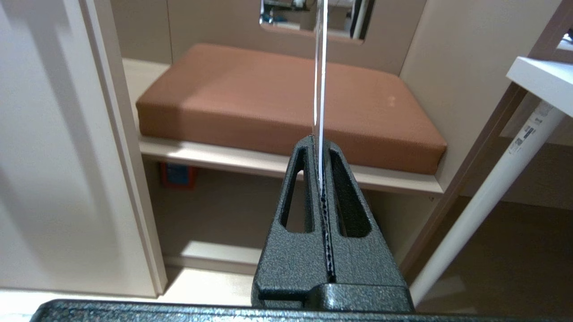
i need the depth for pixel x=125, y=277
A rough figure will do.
The distance from the camera to pixel x=125, y=277 comes out to 28 in.
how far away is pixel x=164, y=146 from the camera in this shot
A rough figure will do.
The distance from the camera to pixel x=164, y=146 is 25 in.
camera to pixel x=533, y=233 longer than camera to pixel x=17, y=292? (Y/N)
Y
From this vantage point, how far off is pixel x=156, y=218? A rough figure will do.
In camera coordinates, pixel x=156, y=218 has a depth of 36 in.
